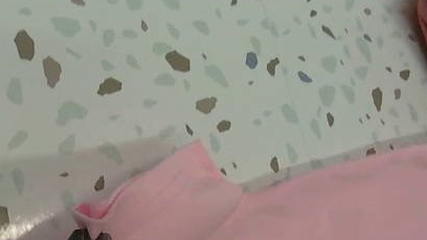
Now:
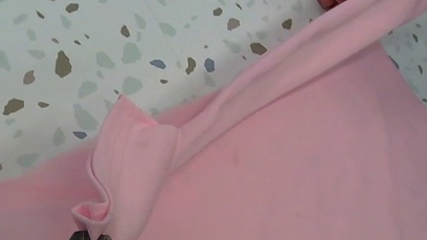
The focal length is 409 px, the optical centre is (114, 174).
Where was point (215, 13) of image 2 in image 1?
[368, 154]
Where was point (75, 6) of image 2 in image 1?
[228, 125]
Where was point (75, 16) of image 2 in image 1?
[226, 137]
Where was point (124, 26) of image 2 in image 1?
[274, 158]
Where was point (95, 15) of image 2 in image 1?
[247, 139]
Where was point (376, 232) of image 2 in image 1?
out of view
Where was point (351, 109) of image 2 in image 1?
out of view
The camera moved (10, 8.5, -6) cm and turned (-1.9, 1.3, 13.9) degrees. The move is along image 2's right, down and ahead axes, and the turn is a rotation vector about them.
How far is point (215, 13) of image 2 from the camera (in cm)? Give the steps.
In image 1: (368, 154)
Lens distortion: small
With the camera's turn undone = (368, 154) rotated by (1.9, -1.3, -13.9) degrees = (343, 82)
Parallax in x = 343 - 215 = 128 px
Pixels from centre = 343 - 114 = 229 px
Depth = (focal length * move right - pixels from centre * move ahead) / parallax = (409 * 10 - 229 * (-6)) / 128 = (4090 - (-1374)) / 128 = 5464 / 128 = 42.7 cm
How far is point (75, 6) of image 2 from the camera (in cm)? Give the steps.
In image 1: (228, 125)
Lens distortion: small
With the camera's turn undone = (228, 125) rotated by (1.9, -1.3, -13.9) degrees = (202, 87)
Parallax in x = 202 - 75 = 127 px
Pixels from centre = 202 - 114 = 88 px
Depth = (focal length * move right - pixels from centre * move ahead) / parallax = (409 * 10 - 88 * (-6)) / 127 = (4090 - (-528)) / 127 = 4618 / 127 = 36.4 cm
